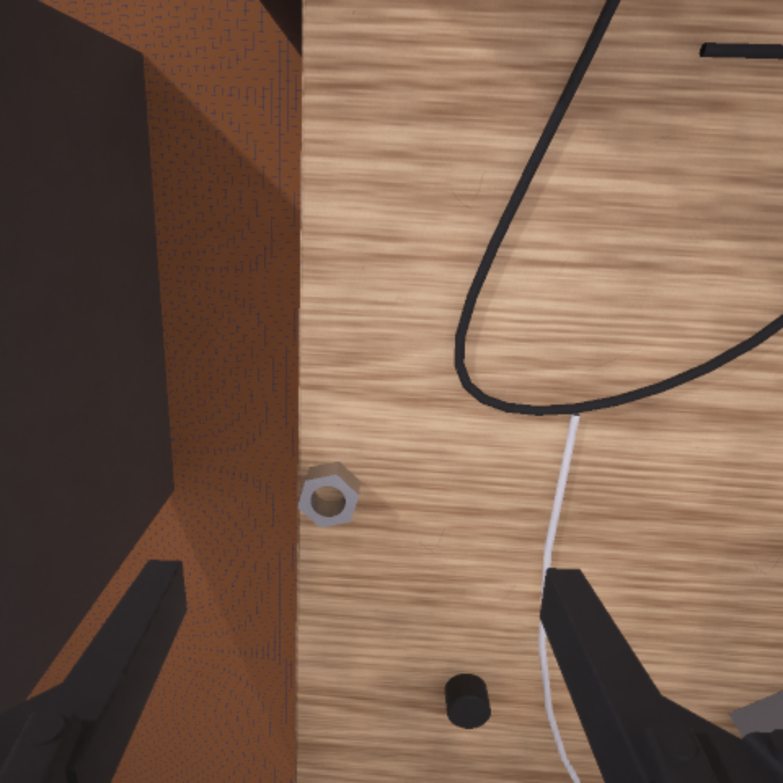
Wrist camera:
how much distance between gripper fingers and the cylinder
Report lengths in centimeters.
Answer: 31.1 cm
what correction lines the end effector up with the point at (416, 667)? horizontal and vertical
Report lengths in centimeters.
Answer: 3.3 cm to the right, 23.2 cm down
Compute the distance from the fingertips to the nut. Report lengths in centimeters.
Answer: 23.2 cm
